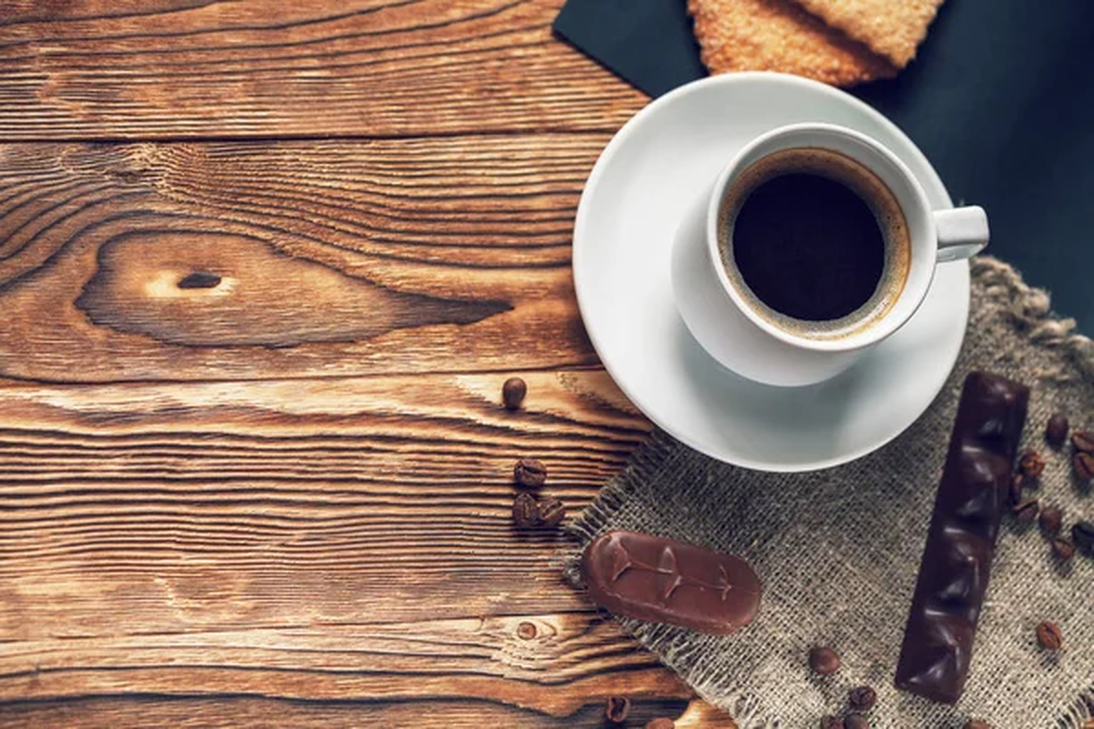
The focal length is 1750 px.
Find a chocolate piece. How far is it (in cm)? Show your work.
Position in the image: (961, 536)
Endpoints: (925, 697), (998, 376)
Apparent span = sqrt((998 - 925)**2 + (697 - 376)**2) = 329 px
True span ~ 12.6 cm
Depth = focal length * true span / apparent span = 1750 * 12.6 / 329 = 67.0 cm
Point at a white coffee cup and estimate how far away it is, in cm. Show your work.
Position in the image: (761, 332)
Endpoints: (684, 321), (980, 208)
Apparent span = sqrt((980 - 684)**2 + (321 - 208)**2) = 317 px
True span ~ 10.6 cm
Depth = focal length * true span / apparent span = 1750 * 10.6 / 317 = 58.5 cm
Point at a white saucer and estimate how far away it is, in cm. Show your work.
Position in the image: (651, 314)
Endpoints: (629, 121), (859, 456)
Apparent span = sqrt((859 - 629)**2 + (456 - 121)**2) = 406 px
True span ~ 14.6 cm
Depth = focal length * true span / apparent span = 1750 * 14.6 / 406 = 62.9 cm
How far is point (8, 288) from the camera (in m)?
0.67
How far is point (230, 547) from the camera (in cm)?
67.1
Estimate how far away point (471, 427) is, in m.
0.68
